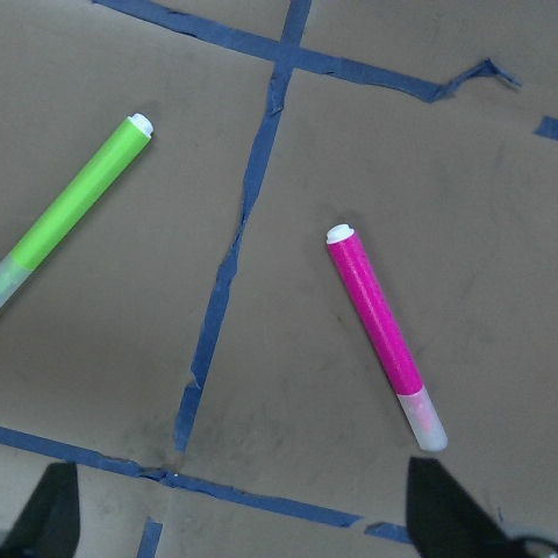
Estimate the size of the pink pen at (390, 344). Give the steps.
True span ≈ 13.5 cm
Opposite edges: (336, 227), (439, 450)
Span in the image = sqrt((439 - 336)^2 + (450 - 227)^2) = 246 px
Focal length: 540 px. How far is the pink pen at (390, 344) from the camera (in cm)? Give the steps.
Distance from the camera = focal length * true span / span in the image = 540 * 13.5 / 246 = 29.6 cm
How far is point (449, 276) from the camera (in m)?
0.286
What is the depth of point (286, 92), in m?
0.272
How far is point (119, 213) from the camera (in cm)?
28.1
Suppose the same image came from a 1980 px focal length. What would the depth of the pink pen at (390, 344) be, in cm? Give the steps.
Distance from the camera = focal length * true span / span in the image = 1980 * 13.5 / 246 = 108.7 cm
